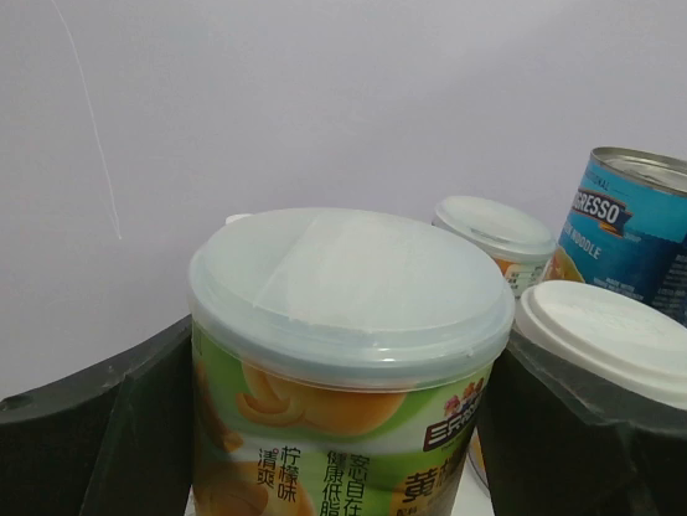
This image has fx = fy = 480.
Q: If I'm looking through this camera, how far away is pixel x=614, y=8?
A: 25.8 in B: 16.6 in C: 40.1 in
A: B
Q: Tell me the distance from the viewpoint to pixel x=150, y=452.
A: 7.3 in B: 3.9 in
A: B
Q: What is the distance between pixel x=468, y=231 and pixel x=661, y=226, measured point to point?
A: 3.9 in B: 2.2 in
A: A
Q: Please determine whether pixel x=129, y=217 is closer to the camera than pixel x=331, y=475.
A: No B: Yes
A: A
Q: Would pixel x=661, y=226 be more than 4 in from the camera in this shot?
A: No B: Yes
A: B
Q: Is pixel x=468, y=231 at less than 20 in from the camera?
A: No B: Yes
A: B
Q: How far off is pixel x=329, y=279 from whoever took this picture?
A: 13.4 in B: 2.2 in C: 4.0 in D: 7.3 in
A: C
